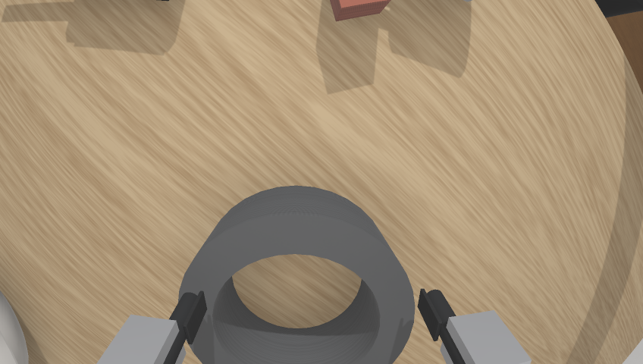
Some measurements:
1. If you measured straight from the surface at 272,242 to the surface at 150,147 with a ruler, what would you get? In cm, please.
9.2 centimetres
2. What's the depth of the surface at 91,80 in this frame? In cm, please.
14.8 centimetres
3. How far off is the surface at 586,171 from whoever took this picture? In cm, please.
17.9 centimetres
4. The surface at 272,242 and the surface at 227,139: which is further from the camera?
the surface at 227,139
5. Depth to the surface at 150,147, please. In cm, please.
15.9 centimetres
